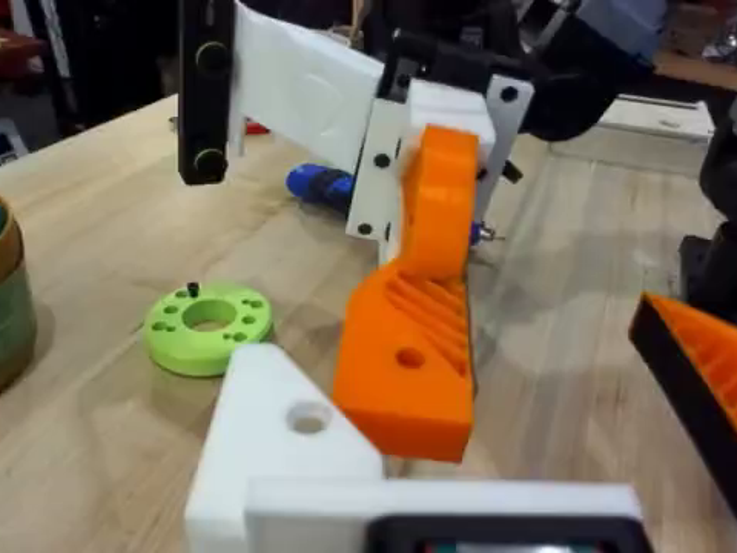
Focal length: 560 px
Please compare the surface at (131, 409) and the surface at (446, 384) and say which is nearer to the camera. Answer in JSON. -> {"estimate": "surface at (446, 384)"}
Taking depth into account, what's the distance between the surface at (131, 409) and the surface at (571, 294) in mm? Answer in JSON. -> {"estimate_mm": 356}
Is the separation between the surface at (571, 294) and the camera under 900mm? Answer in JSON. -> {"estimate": true}
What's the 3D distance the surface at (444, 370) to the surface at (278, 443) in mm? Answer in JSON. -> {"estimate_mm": 55}
